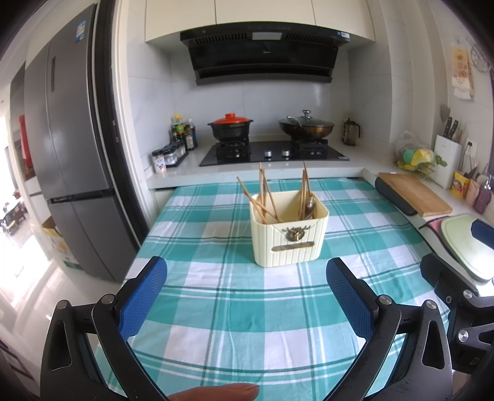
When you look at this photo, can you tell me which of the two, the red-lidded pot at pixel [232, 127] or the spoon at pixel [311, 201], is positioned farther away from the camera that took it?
The red-lidded pot.

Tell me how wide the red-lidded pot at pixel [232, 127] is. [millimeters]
200 mm.

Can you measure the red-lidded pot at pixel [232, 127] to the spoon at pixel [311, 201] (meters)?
0.651 m.

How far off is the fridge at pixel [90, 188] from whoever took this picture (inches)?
29.7 in.

